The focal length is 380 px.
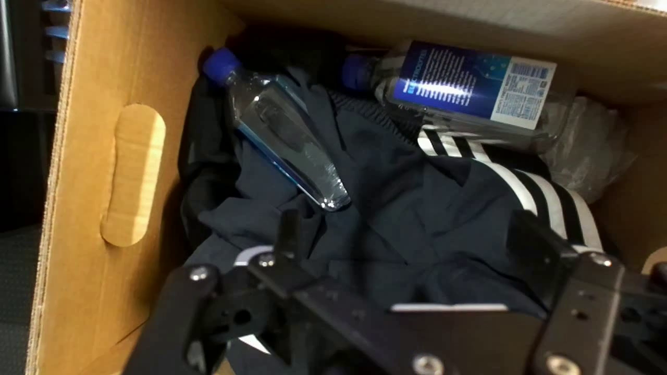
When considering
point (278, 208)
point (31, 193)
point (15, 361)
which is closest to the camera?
point (278, 208)

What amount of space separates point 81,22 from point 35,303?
169 millimetres

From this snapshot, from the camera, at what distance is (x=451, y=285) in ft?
0.967

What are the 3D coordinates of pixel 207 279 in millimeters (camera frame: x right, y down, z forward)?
(-35, 25, 105)

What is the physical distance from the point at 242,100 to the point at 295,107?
0.155ft

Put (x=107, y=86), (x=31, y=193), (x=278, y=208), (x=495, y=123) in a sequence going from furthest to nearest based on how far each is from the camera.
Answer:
1. (x=31, y=193)
2. (x=278, y=208)
3. (x=495, y=123)
4. (x=107, y=86)

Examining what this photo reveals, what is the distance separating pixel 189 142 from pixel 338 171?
135 millimetres

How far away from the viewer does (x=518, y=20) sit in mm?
220

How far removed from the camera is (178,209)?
36.9 cm

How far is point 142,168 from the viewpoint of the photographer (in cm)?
27.0

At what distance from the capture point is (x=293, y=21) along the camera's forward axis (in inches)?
13.65

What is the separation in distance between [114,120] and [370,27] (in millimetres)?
201

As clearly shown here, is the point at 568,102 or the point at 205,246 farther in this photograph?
the point at 205,246

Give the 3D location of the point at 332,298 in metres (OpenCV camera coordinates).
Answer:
(-0.001, 0.026, 0.091)

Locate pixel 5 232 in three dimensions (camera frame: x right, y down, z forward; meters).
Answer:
(-1.009, 0.134, 1.169)

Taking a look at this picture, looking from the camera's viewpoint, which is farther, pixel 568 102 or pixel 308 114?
pixel 308 114

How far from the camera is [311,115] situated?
33.3 centimetres

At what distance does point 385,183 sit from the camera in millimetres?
349

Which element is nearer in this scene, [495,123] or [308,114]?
[495,123]

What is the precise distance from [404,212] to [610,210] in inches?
6.79

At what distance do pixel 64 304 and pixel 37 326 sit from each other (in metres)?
0.019

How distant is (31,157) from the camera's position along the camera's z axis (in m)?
1.382

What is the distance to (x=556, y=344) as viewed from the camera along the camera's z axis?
0.075m
